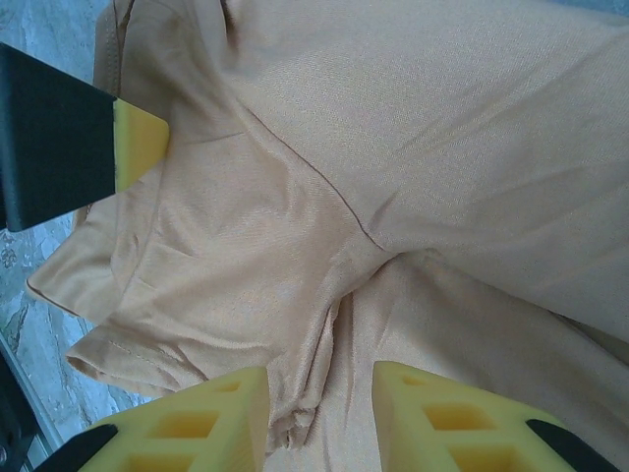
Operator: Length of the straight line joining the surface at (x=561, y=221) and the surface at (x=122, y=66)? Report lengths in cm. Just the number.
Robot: 21.1
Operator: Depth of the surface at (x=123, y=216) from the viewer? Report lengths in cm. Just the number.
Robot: 19.7
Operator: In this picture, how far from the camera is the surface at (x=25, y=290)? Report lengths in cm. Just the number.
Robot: 28.0
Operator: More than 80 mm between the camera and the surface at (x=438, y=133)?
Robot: Yes.
